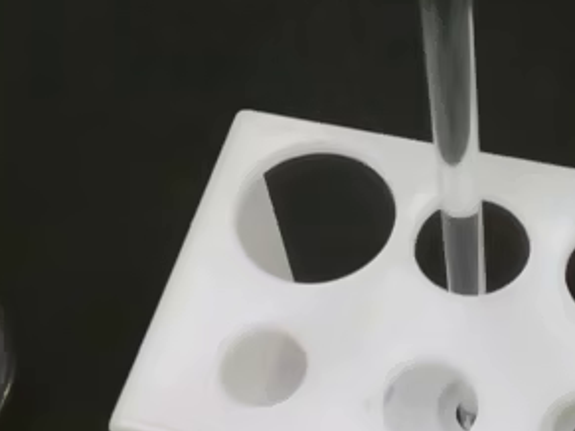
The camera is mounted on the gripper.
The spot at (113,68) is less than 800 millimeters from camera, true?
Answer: Yes
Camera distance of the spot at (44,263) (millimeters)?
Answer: ~335 millimeters
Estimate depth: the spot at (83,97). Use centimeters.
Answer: ~36.4 centimeters
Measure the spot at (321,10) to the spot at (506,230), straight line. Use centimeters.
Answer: ~16.0 centimeters
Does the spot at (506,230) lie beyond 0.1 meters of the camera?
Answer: Yes
